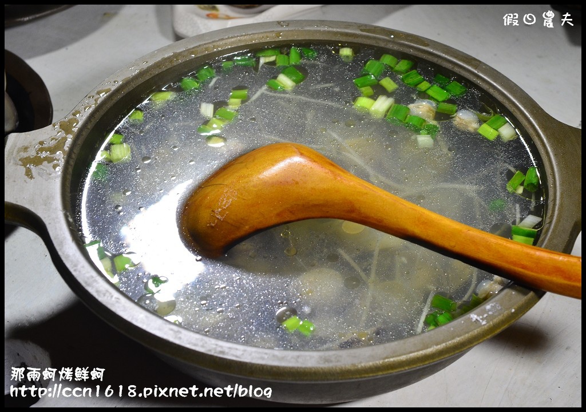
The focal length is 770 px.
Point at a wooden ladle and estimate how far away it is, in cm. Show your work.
Position in the image: (356, 201)
Edge pixels: (201, 184), (579, 266)
Span in the image = √((579 − 201)² + (266 − 184)²) = 387 px
Actual span ≈ 17.8 cm
Depth = focal length × actual span ÷ span in the image = 770 × 17.8 ÷ 387 = 35.4 cm
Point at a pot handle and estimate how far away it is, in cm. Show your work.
Position in the image: (563, 183)
Edge pixels: (560, 122), (567, 252)
Span in the image = √((567 − 560)² + (252 − 122)²) = 130 px
Actual span ≈ 6.1 cm
Depth = focal length × actual span ÷ span in the image = 770 × 6.1 ÷ 130 = 36.1 cm
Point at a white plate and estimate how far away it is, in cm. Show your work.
Position in the image: (228, 16)
Edge pixels: (173, 20), (321, 5)
Span in the image = √((321 − 173)² + (20 − 5)²) = 149 px
Actual span ≈ 10.9 cm
Depth = focal length × actual span ÷ span in the image = 770 × 10.9 ÷ 149 = 56.3 cm
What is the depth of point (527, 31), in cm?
60.8
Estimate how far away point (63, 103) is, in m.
0.53
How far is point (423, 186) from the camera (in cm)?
38.5
